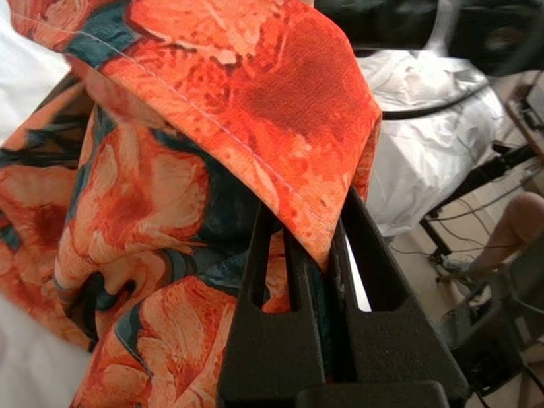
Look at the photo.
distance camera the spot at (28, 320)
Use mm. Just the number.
382

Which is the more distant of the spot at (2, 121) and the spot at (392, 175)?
spot at (392, 175)

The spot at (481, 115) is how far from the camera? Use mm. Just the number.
1308

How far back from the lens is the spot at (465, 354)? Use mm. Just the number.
487

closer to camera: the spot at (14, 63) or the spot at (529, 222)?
spot at (14, 63)

